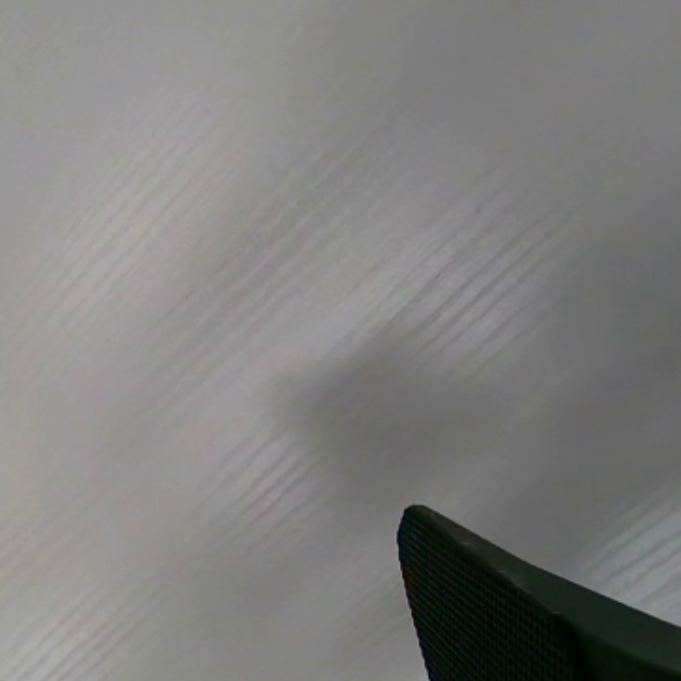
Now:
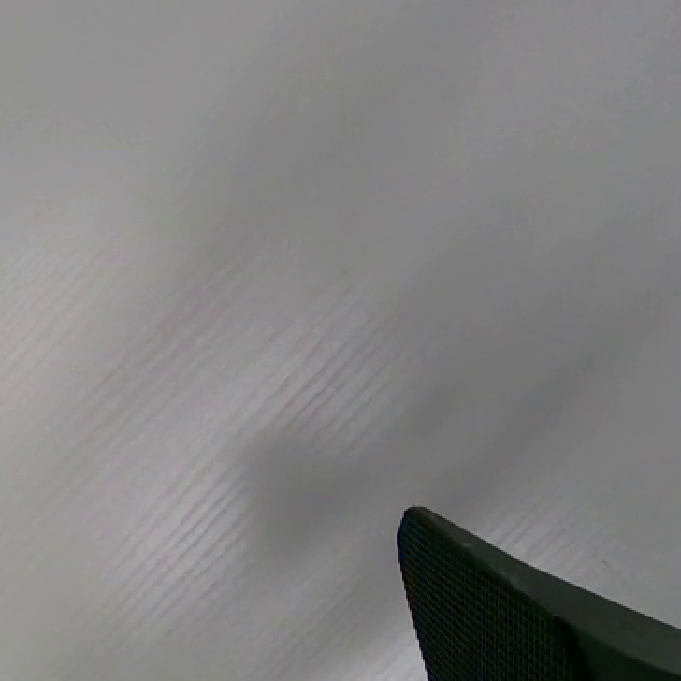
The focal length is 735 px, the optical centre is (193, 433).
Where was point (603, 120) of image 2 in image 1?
out of view
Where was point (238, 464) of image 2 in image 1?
[323, 419]
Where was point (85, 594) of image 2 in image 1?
[143, 551]
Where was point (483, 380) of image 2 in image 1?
[655, 331]
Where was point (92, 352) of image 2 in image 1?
[157, 276]
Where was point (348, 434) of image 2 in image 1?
[464, 391]
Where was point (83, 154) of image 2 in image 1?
[151, 27]
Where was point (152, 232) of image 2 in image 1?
[231, 128]
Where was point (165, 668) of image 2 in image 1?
[228, 642]
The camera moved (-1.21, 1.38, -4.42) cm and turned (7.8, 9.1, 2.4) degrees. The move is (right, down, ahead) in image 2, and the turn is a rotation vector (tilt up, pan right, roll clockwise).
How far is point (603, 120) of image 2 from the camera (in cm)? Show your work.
Match in image 1: out of view, so can't triangulate
Estimated depth ~ 23.0 cm
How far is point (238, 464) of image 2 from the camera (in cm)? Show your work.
Match in image 1: (323, 419)
Lens distortion: small
With the camera's turn undone = (323, 419) rotated by (-7.8, -9.1, -2.4) degrees = (207, 516)
Shift in y = 516 - 464 = 52 px
Pixels from centre = 516 - 433 = 83 px
Depth = (focal length * move down - pixels from centre * move ahead) / shift = (735 * 1.38 - 83 * (-4.42)) / 52 = (1014.3 - (-366.86)) / 52 = 1381.16 / 52 = 26.6 cm
